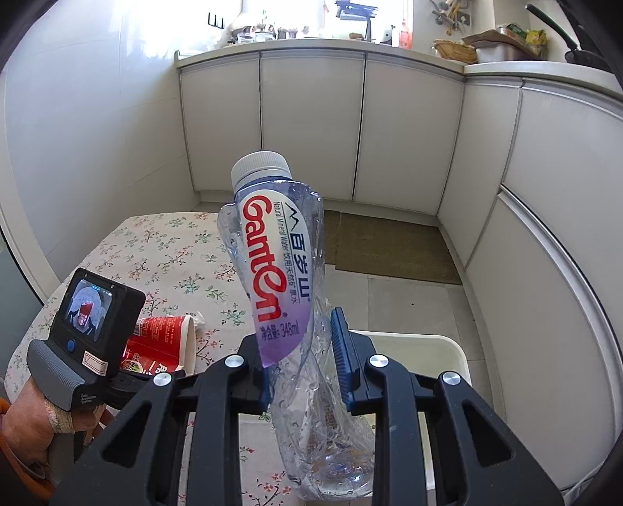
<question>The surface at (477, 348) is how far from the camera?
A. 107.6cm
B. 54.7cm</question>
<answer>B</answer>
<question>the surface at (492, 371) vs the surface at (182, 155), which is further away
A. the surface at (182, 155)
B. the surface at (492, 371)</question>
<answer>A</answer>
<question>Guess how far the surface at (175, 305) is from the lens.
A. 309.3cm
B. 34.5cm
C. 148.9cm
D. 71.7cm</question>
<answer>B</answer>
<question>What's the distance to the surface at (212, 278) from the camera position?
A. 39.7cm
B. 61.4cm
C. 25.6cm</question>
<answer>A</answer>
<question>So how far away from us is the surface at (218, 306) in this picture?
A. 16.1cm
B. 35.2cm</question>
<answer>B</answer>
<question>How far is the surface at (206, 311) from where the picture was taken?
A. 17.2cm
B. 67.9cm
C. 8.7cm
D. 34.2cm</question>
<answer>D</answer>
